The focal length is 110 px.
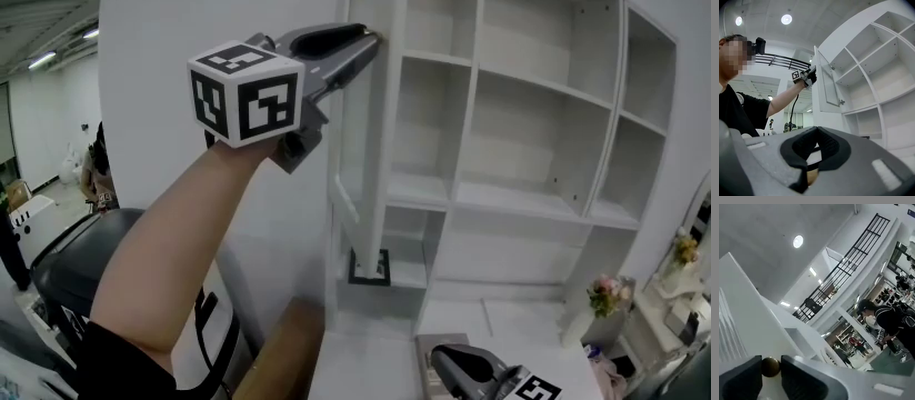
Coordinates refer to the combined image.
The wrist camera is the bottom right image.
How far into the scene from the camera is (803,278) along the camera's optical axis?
20.915 ft

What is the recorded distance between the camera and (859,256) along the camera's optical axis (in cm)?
496.7

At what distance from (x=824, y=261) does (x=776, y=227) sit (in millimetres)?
3536

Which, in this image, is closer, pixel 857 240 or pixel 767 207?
pixel 767 207

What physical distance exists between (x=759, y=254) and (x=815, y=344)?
453.8 centimetres

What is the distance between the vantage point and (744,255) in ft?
12.239

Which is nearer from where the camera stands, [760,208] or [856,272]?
[760,208]

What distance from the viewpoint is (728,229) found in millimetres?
2596

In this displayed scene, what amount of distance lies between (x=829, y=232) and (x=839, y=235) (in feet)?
1.870

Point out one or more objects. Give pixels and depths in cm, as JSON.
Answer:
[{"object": "small brass knob", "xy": [771, 366], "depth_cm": 9.0}]

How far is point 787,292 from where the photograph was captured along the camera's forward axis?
6.300m

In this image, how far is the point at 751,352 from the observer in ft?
0.377

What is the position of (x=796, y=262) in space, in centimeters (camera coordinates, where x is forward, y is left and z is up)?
(579.9, 102.2, 220.9)

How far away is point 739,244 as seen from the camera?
3263mm

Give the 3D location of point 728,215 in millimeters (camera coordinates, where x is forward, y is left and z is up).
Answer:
(2287, 2722, 3240)

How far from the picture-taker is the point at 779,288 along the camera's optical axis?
592.8 cm

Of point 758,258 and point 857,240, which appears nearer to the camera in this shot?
point 758,258

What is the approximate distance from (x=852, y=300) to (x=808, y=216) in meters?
4.515
